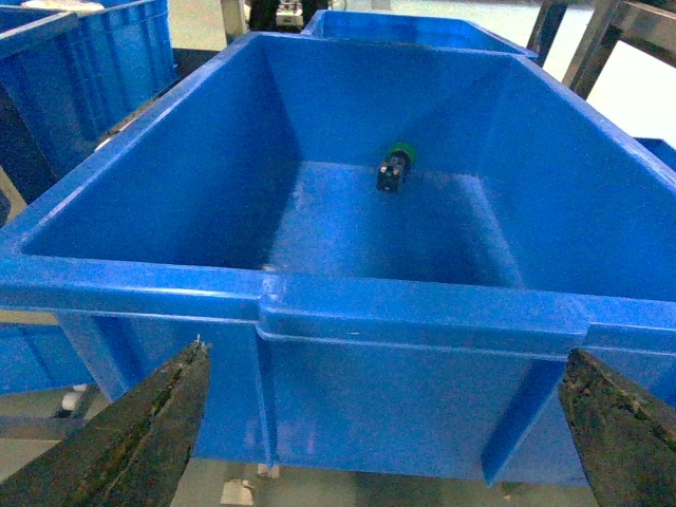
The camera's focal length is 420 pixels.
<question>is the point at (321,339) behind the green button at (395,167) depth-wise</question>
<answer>no</answer>
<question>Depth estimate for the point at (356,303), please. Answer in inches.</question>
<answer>The point at (356,303) sits about 6.1 inches away.</answer>
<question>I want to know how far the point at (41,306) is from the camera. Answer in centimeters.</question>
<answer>Estimated at 16.1 centimeters.</answer>
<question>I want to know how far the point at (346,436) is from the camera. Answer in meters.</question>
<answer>Somewhere near 0.234 meters.</answer>
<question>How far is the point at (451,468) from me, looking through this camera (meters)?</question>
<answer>The point at (451,468) sits about 0.255 meters away.</answer>
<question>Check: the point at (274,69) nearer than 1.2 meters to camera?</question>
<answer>yes</answer>
